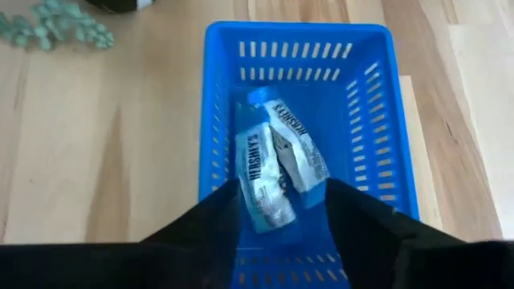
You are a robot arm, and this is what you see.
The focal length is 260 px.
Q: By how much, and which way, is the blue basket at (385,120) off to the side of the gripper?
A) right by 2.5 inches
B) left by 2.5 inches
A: A
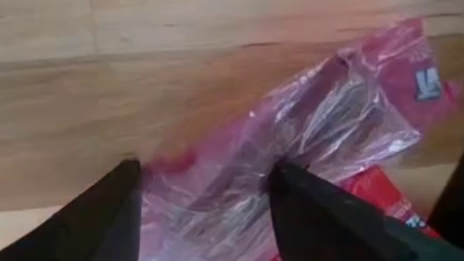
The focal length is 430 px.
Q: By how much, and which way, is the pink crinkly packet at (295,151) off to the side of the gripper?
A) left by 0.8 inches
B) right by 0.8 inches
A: B
